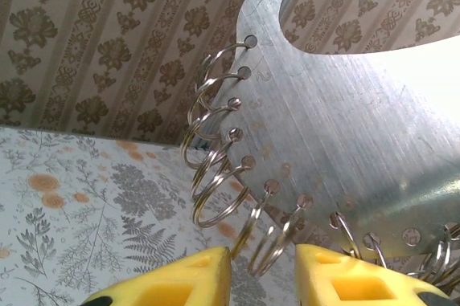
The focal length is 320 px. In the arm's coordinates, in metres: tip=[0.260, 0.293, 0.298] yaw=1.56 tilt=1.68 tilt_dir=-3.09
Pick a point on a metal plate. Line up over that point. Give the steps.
Metal plate: pixel (397, 140)
Where the gripper would land: (263, 259)
Error right in the picture: about 0.011 m
Error up in the picture: about -0.002 m
Picture right, in the arm's axes = (cos(yaw), sin(yaw)) = (cos(1.56), sin(1.56)) = (0.011, 1.000)
Picture up, in the arm's axes = (-sin(yaw), cos(yaw)) = (-1.000, 0.011)
Move = error right * picture right + error up * picture up = 0.011 * (0.011, 1.000) + (-0.002) * (-1.000, 0.011) = (0.002, 0.011) m
Target = tip + move = (0.260, 0.293) + (0.002, 0.011) = (0.262, 0.304) m
Distance to move = sqrt(0.002^2 + 0.011^2) = 0.011 m
Lined up already (within 0.02 m)? 0.011 < 0.02, so yes
